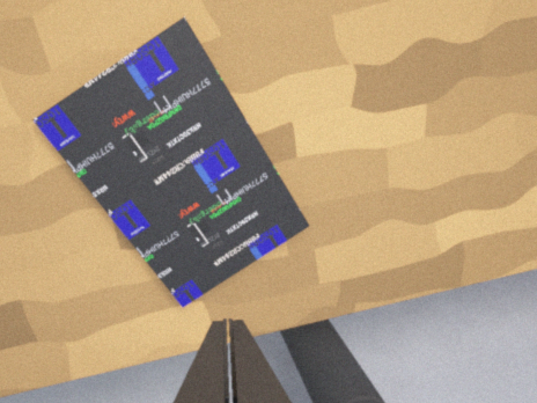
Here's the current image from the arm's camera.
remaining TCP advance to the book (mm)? The book: 277 mm.
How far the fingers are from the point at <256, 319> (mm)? approx 355 mm
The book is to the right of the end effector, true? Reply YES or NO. NO
